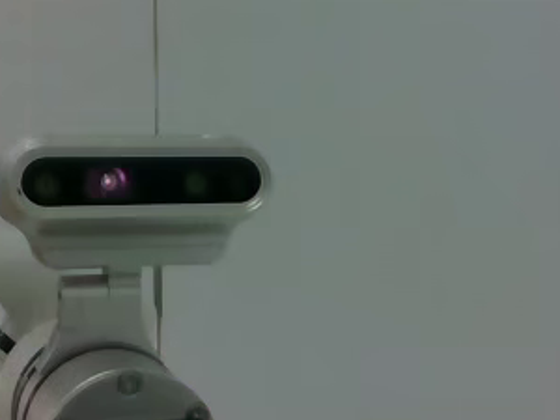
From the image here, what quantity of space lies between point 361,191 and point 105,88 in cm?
19.5

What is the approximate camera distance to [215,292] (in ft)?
2.625

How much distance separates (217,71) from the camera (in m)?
0.791

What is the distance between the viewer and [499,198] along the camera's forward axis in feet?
2.748

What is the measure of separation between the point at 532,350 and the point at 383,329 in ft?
0.388

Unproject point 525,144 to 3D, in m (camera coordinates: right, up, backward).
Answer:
(0.183, 0.049, -0.839)

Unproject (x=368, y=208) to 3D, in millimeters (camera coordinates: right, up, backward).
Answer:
(65, 1, -819)

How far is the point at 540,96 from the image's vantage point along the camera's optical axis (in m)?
0.839

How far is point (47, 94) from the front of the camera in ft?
2.523

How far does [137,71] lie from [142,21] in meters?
0.035

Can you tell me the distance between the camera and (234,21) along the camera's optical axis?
0.790 metres

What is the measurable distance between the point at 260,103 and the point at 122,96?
0.096 m

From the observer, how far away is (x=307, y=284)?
32.02 inches

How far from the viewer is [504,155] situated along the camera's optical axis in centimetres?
83.7

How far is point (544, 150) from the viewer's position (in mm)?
842

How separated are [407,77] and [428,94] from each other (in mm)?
20

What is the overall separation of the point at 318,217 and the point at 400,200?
6.3 cm

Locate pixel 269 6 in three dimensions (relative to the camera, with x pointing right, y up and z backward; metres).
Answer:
(-0.007, 0.143, -0.794)
